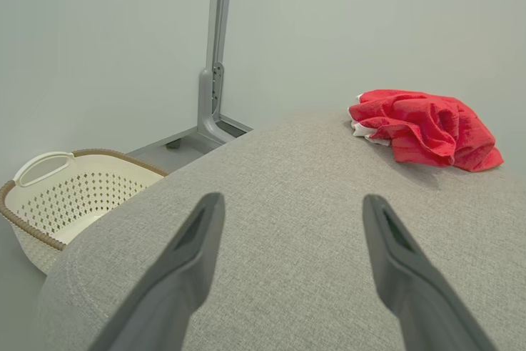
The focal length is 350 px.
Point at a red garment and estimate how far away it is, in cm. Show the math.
Pixel: (439, 136)
Opposite edges: (422, 163), (431, 95)
Span in the image = √((431 − 422)² + (163 − 95)²) = 69 px
Real span ≈ 7.6 cm
Depth = focal length × real span ÷ span in the image = 350 × 7.6 ÷ 69 = 38.6 cm
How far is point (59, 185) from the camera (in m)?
0.69
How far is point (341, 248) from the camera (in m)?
0.29
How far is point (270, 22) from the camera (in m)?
0.92
